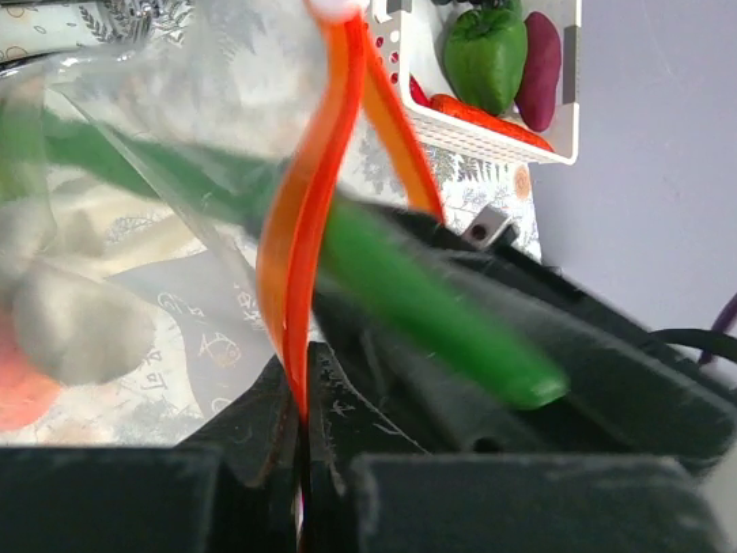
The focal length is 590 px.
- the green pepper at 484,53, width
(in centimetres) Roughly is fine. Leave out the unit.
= 8
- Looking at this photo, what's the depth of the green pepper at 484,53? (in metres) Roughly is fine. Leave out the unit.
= 0.53
